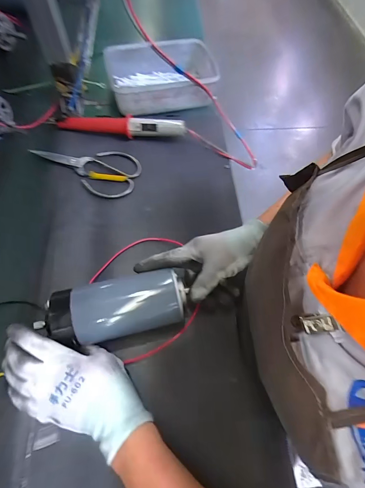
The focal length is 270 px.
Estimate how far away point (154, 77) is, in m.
0.585
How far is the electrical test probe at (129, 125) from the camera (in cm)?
54.4
